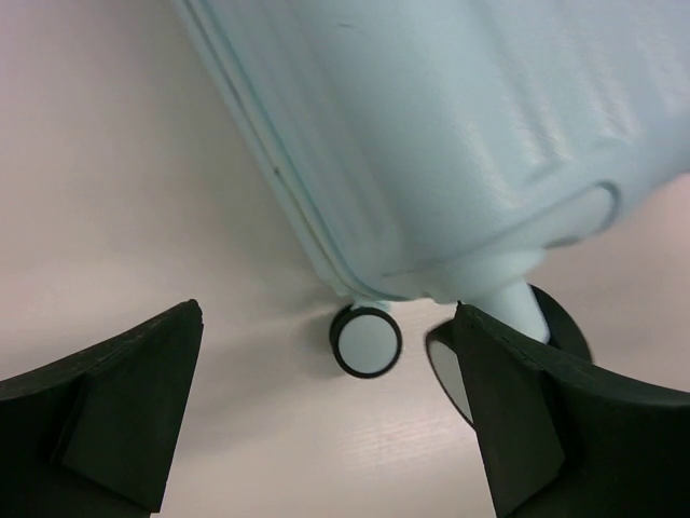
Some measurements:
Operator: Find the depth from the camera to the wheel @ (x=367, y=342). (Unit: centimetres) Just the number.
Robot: 33.2
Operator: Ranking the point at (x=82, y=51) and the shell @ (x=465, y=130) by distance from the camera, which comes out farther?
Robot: point at (x=82, y=51)
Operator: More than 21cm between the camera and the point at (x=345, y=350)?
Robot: Yes
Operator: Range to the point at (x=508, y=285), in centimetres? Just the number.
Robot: 15.7
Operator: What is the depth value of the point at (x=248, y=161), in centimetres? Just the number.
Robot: 36.2
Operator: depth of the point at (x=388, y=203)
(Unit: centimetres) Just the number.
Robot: 16.2
